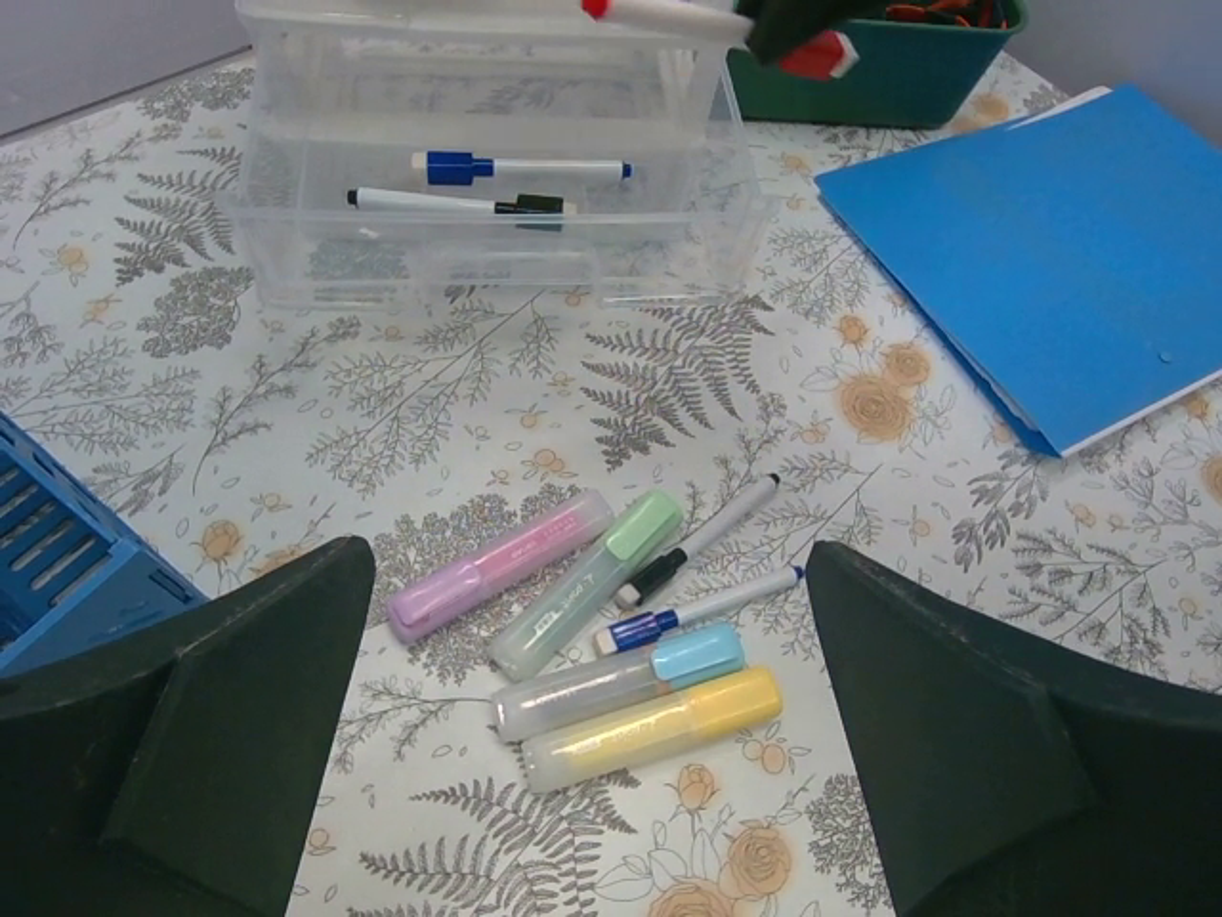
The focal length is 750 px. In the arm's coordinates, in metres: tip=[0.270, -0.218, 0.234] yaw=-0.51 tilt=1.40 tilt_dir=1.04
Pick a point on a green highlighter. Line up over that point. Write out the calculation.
Green highlighter: pixel (545, 629)
Spot straight below the gripper: (537, 740)
Error right in the picture: about 0.001 m
Error up in the picture: about 0.047 m
Picture right, in the arm's axes = (cos(yaw), sin(yaw)) = (cos(-0.51), sin(-0.51)) = (0.873, -0.488)
Picture up, in the arm's axes = (-sin(yaw), cos(yaw)) = (0.488, 0.873)
Move = error right * picture right + error up * picture up = 0.001 * (0.873, -0.488) + 0.047 * (0.488, 0.873) = (0.024, 0.041) m
New position = tip + move = (0.270, -0.218) + (0.024, 0.041) = (0.294, -0.177) m
Length of the move = sqrt(0.024^2 + 0.041^2) = 0.048 m
Lined up already (within 0.02 m)? 0.048 >= 0.02, so no
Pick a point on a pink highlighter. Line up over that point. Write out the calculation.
Pink highlighter: pixel (447, 593)
Spot straight below the gripper: (537, 740)
Error right in the picture: about -0.044 m
Error up in the picture: about 0.062 m
Picture right, in the arm's axes = (cos(yaw), sin(yaw)) = (cos(-0.51), sin(-0.51)) = (0.873, -0.488)
Picture up, in the arm's axes = (-sin(yaw), cos(yaw)) = (0.488, 0.873)
Move = error right * picture right + error up * picture up = -0.044 * (0.873, -0.488) + 0.062 * (0.488, 0.873) = (-0.008, 0.076) m
New position = tip + move = (0.270, -0.218) + (-0.008, 0.076) = (0.262, -0.142) m
Length of the move = sqrt((-0.008)^2 + 0.076^2) = 0.076 m
Lined up already (within 0.02 m)? 0.076 >= 0.02, so no
